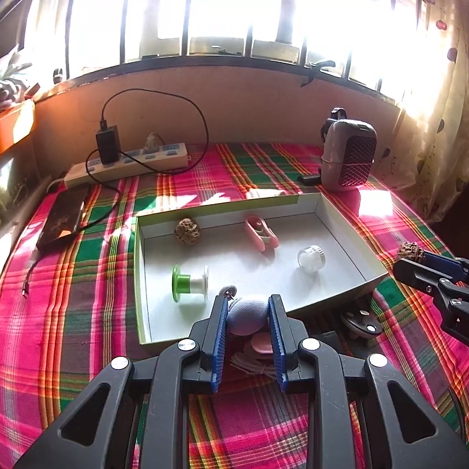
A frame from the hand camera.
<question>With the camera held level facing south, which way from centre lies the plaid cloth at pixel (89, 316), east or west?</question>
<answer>east</answer>
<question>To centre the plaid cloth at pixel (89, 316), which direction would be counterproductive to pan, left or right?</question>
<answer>right</answer>
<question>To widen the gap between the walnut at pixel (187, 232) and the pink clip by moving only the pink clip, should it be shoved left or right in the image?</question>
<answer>right</answer>
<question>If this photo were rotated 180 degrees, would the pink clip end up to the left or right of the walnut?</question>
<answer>left</answer>
